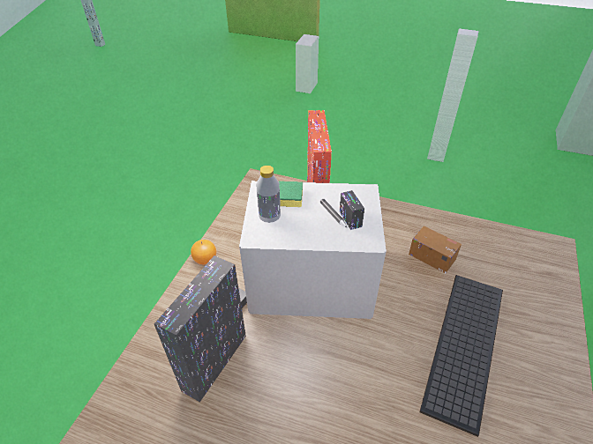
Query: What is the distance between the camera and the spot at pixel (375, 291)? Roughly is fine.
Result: 113 cm
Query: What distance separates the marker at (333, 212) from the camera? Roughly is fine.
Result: 111 cm
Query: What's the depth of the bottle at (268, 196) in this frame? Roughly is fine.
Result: 104 cm
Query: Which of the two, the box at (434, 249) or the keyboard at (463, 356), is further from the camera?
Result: the box
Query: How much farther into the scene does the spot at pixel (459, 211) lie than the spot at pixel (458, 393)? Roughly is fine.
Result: 137 cm
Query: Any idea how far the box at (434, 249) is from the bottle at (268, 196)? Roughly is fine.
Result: 55 cm
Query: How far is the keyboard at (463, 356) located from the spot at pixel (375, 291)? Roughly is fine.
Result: 27 cm
